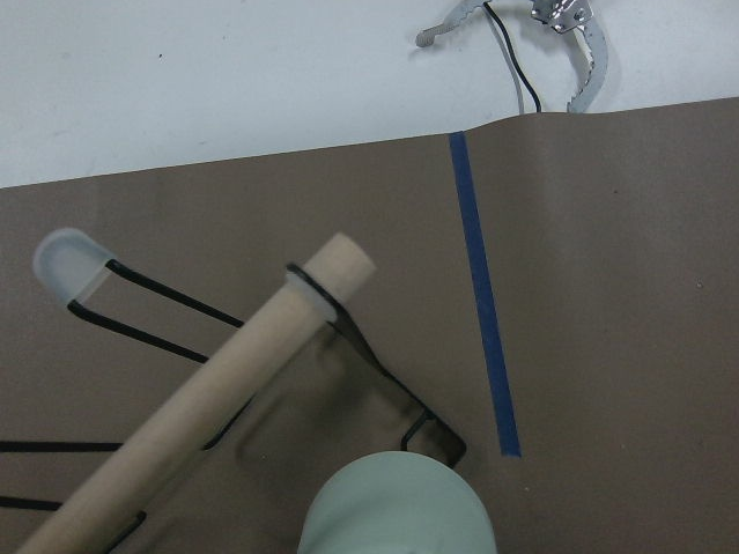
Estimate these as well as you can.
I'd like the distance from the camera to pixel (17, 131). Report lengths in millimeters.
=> 491 mm.
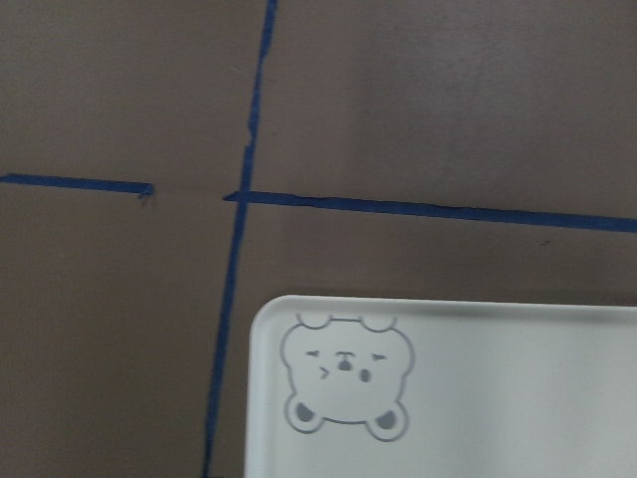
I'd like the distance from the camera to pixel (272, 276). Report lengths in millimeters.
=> 379 mm.
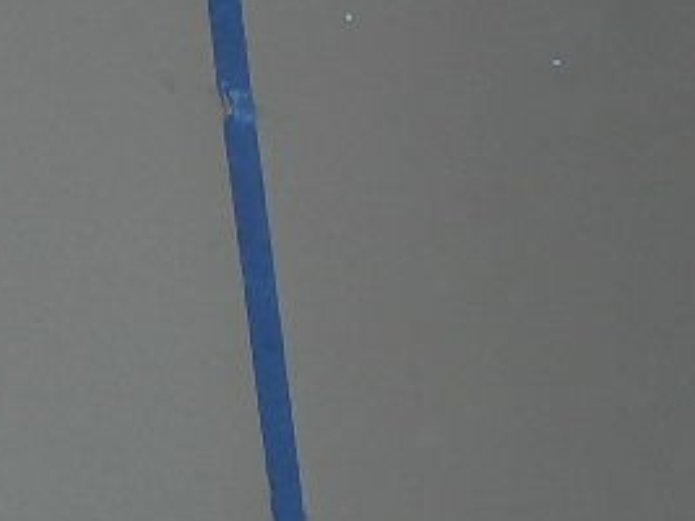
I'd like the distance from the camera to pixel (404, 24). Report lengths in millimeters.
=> 370 mm.
